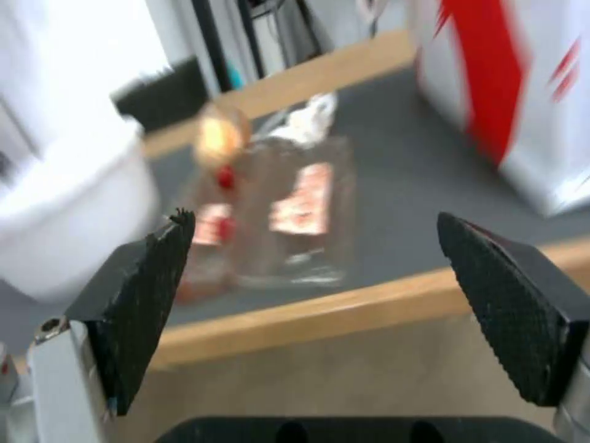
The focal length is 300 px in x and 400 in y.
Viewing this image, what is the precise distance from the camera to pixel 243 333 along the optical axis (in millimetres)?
258

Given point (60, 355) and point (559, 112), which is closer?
point (60, 355)

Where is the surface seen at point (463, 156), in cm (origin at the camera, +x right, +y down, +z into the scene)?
(17.4, -4.9, 30.8)

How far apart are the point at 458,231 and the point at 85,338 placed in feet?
0.39

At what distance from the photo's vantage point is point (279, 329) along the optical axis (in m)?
0.25

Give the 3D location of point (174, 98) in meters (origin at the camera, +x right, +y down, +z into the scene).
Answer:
(-0.315, -0.233, 0.769)

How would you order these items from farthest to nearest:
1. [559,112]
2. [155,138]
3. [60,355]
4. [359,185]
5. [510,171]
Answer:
[155,138] > [359,185] > [510,171] > [559,112] > [60,355]

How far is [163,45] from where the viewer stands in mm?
809

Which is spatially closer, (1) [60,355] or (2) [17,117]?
(1) [60,355]

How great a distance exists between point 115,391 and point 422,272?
8.25 inches

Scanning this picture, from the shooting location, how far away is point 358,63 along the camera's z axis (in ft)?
2.07

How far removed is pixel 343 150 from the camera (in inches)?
15.61

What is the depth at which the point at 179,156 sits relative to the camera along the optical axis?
598mm

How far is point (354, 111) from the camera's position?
1.553 feet

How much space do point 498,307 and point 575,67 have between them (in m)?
0.16

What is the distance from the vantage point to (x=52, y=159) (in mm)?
468

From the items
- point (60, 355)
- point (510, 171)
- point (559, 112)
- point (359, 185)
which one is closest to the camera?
point (60, 355)

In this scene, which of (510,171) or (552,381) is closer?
(552,381)

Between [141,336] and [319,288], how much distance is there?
18.1cm

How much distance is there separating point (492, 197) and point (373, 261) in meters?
0.11

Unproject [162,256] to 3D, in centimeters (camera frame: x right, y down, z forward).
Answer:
(-4.4, 0.9, 9.7)

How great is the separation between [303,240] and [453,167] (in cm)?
16.1

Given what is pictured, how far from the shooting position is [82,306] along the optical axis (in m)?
0.07
